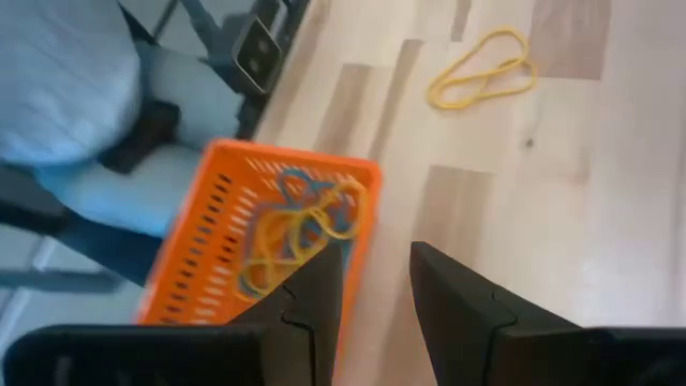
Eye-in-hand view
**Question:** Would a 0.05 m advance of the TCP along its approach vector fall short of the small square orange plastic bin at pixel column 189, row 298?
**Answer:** Yes.

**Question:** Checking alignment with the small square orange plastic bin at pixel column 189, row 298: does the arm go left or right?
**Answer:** Left.

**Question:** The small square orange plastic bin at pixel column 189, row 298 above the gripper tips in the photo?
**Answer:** No.

